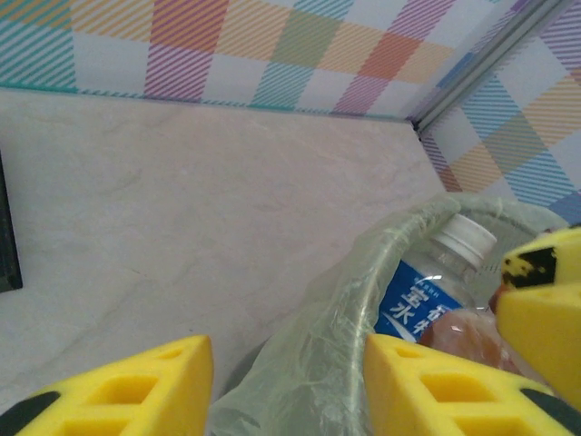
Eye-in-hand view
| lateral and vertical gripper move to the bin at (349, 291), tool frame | right: 3cm and down: 3cm |
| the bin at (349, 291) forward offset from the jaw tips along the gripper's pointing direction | 6cm |
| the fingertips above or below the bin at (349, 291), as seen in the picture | below |
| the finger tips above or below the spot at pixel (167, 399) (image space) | above |
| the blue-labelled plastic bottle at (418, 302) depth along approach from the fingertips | 9cm |
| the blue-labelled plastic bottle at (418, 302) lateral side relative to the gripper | right |
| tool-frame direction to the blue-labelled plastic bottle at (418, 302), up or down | down |
